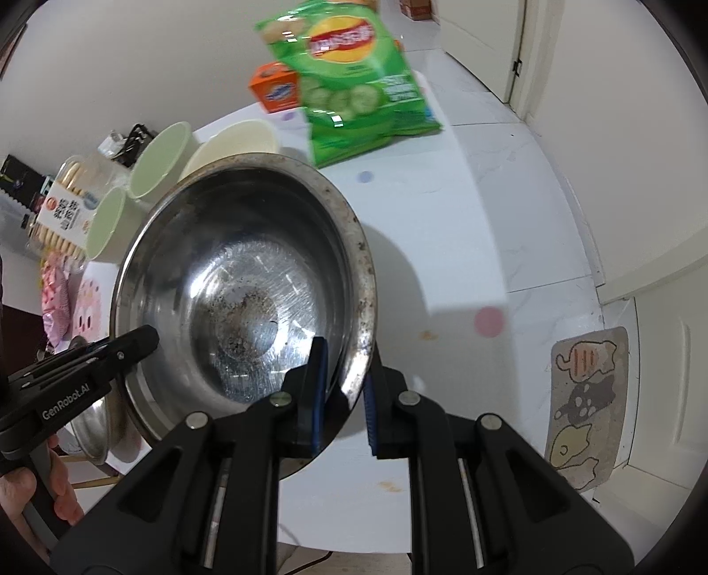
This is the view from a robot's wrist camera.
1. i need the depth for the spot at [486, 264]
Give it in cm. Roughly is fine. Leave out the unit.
20
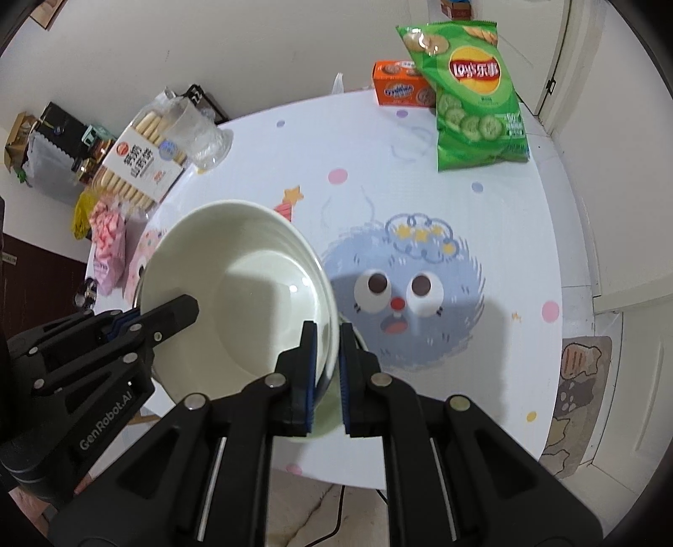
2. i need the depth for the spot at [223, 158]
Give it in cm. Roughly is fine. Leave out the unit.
40
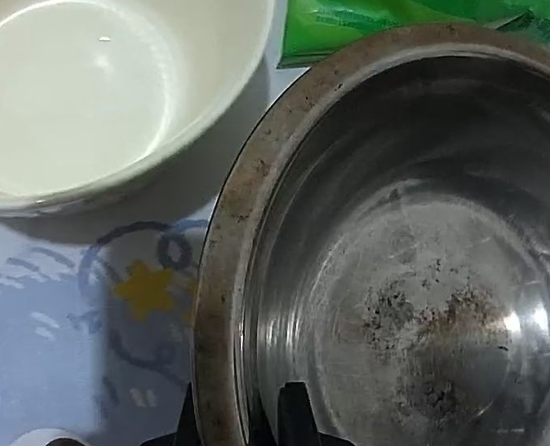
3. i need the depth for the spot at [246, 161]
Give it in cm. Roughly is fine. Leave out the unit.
11
